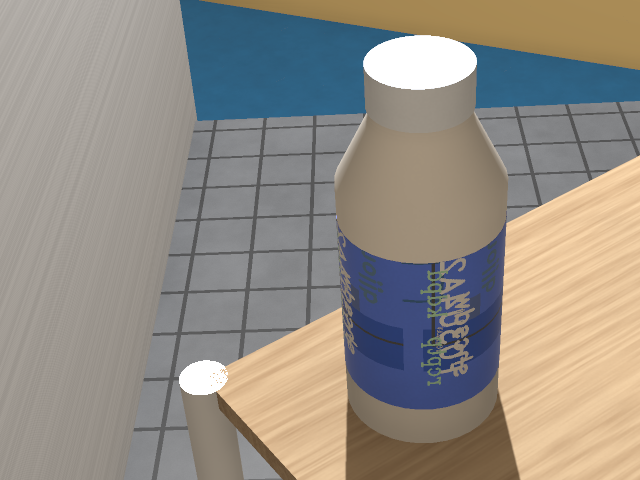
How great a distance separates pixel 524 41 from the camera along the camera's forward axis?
2.741 metres

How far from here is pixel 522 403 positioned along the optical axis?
0.358m

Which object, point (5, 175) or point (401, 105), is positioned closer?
point (401, 105)

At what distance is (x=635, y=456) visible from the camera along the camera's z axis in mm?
337

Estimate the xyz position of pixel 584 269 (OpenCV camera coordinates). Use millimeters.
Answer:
(98, 11, 410)

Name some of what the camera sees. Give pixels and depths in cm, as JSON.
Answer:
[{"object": "bottle", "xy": [421, 245], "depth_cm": 30.0}]

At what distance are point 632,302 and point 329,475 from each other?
5.16 inches

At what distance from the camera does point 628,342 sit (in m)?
0.378

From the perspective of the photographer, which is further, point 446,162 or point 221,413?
point 221,413

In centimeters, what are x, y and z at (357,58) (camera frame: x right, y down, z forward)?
(9.4, -45.5, 278.2)

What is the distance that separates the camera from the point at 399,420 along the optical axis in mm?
343

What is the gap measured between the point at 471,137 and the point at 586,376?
0.110 meters

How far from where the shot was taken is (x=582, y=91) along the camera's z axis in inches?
101.81

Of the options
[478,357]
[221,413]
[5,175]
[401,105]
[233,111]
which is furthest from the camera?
[233,111]

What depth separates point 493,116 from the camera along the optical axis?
109.2cm

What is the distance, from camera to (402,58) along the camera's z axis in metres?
0.296

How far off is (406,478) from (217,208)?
0.676m

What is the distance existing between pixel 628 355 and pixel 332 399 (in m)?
0.101
